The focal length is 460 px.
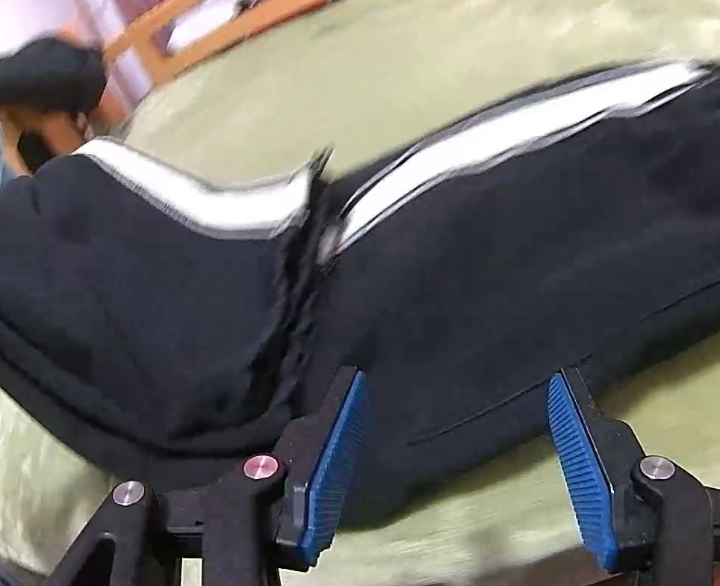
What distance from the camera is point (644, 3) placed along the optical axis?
0.448 m

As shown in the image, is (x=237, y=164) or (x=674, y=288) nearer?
(x=674, y=288)

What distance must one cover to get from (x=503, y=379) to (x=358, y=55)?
64.1cm

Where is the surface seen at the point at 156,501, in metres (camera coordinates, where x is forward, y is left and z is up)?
(0.076, 0.041, -0.039)

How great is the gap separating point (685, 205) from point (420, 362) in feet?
0.520

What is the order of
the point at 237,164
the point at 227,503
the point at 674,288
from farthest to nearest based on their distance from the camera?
the point at 237,164, the point at 674,288, the point at 227,503

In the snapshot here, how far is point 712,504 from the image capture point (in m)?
0.054

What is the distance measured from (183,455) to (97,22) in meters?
2.795

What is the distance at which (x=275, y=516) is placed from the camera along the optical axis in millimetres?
72

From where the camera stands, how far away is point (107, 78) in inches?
37.53

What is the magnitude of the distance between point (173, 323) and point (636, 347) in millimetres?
226

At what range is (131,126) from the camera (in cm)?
109.8

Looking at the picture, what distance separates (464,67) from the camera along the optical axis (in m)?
0.494

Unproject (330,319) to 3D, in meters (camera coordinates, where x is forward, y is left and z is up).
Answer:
(0.269, 0.017, -0.015)

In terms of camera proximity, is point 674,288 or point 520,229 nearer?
point 674,288

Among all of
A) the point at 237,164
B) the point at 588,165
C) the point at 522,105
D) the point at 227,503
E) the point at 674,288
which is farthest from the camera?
the point at 237,164

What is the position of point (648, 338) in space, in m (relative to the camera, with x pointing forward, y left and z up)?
(0.157, -0.113, -0.020)

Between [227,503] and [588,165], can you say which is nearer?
[227,503]

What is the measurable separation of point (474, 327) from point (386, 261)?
75 millimetres

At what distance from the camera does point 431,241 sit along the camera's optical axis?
26.0 cm

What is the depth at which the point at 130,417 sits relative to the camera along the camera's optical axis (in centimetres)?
21.7

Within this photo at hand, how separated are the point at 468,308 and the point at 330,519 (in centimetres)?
16.3

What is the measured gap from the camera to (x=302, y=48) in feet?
2.821
